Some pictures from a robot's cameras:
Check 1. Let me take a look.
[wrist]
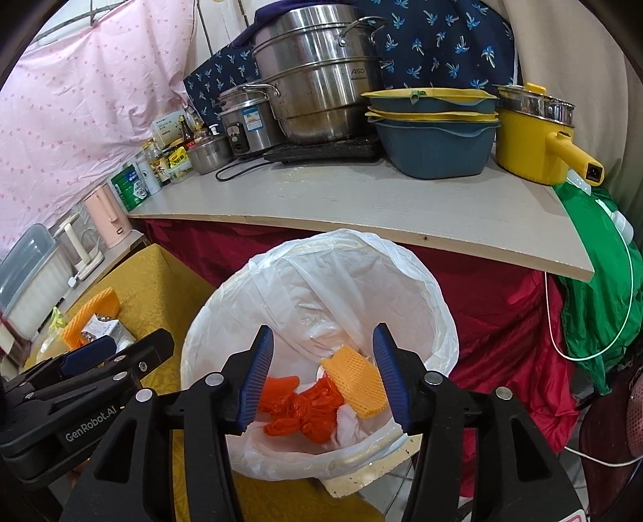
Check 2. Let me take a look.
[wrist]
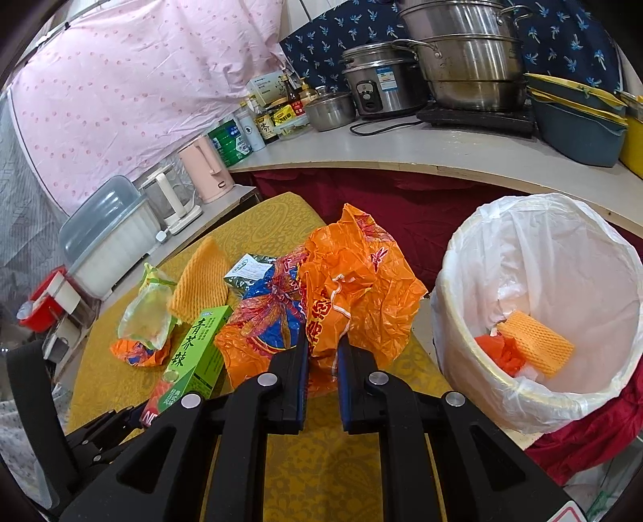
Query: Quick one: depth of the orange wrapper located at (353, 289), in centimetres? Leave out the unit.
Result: 11.5
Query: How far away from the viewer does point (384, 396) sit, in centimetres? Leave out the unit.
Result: 6.9
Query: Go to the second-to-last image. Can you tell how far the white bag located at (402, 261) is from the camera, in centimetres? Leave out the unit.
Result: 23.0
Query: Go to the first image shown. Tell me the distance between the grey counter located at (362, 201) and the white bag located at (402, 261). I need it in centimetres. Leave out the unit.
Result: 13.8
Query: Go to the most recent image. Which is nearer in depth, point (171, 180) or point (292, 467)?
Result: point (292, 467)
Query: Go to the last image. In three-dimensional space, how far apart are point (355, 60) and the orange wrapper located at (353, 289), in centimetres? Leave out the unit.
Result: 77.8
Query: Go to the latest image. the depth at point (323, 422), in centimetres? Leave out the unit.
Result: 16.5
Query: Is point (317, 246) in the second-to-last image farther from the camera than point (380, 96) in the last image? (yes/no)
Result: No.
